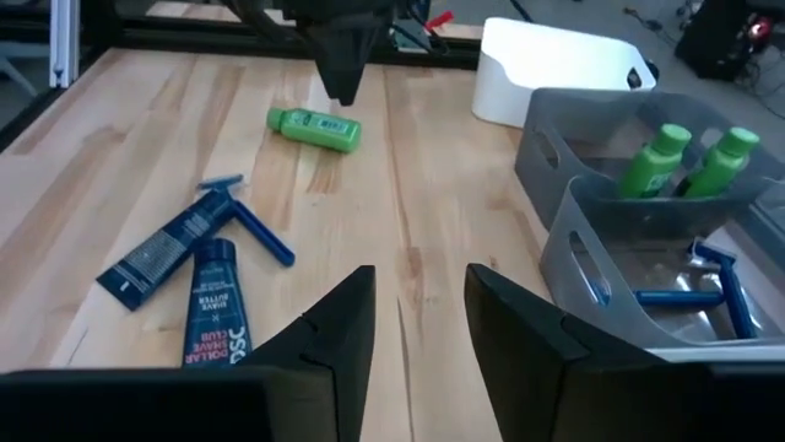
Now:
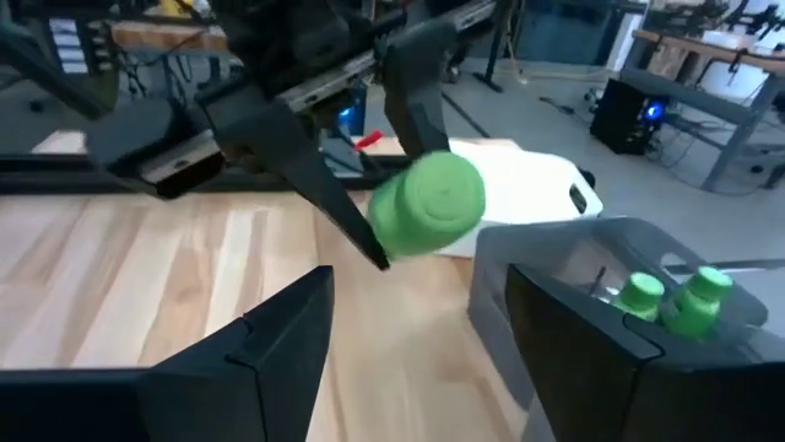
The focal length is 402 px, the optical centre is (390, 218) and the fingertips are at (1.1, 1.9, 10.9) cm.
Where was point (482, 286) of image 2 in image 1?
[531, 139]
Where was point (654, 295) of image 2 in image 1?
[680, 140]
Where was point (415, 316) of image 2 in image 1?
[469, 164]
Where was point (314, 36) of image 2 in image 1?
out of view
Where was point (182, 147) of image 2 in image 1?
out of view
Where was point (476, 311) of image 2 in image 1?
[522, 161]
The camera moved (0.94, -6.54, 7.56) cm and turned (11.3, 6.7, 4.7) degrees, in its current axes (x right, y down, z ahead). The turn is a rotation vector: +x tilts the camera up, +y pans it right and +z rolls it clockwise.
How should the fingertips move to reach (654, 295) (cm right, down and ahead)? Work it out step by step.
Same point in image 1: (680, 140)
Lens distortion: small
With the camera's turn undone = (680, 140) rotated by (-11.3, -6.7, -4.7) degrees = (605, 203)
Parallax in y = 203 - 295 = -92 px
Pixels from centre = 203 - 218 = -15 px
Depth = (focal length · move down - pixels from centre · move ahead) / parallax = (402 · (-6.54) - (-15) · 7.56) / (-92) = (-2629.08 - (-113.4)) / (-92) = -2515.68 / (-92) = 27.3 cm
Right of the camera ≈ 18.1 cm
Down from the camera ≈ 5.3 cm
From the fingertips = (right, down, depth) - fingertips = (18.1, 5.3, 27.3) - (1.1, 1.9, 10.9) = (17.0, 3.4, 16.4) cm
Is that point where the fingertips would close? no
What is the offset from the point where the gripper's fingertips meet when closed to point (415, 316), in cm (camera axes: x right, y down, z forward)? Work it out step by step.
Same point in image 1: (469, 164)
Lens distortion: small
With the camera's turn undone = (469, 164) rotated by (-11.3, -6.7, -4.7) degrees = (419, 240)
Parallax in y = 240 - 316 = -76 px
Pixels from centre = 240 - 218 = 22 px
Depth = (focal length · move down - pixels from centre · move ahead) / parallax = (402 · (-6.54) - 22 · 7.56) / (-76) = (-2629.08 - 166.32) / (-76) = -2795.4 / (-76) = 36.8 cm
Right of the camera = (x - centre x) · depth / focal length = (415 - 390) · 36.8 / 402 = 2.3 cm
Down from the camera = (y - centre y) · depth / focal length = (316 - 218) · 36.8 / 402 = 9.0 cm
From the fingertips = (right, down, depth) - fingertips = (2.3, 9.0, 36.8) - (1.1, 1.9, 10.9) = (1.2, 7.1, 25.9) cm
Is that point where the fingertips would close? no
